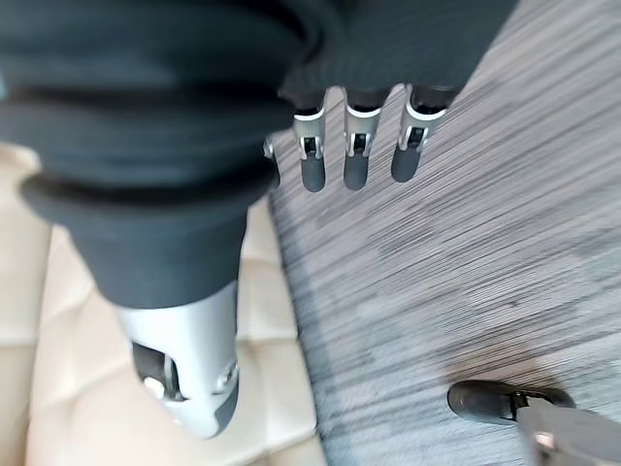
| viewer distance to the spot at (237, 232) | 6.2 centimeters |
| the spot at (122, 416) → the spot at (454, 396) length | 55.2 centimeters |
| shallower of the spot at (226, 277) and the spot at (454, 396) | the spot at (226, 277) |
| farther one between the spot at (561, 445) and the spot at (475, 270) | the spot at (475, 270) |
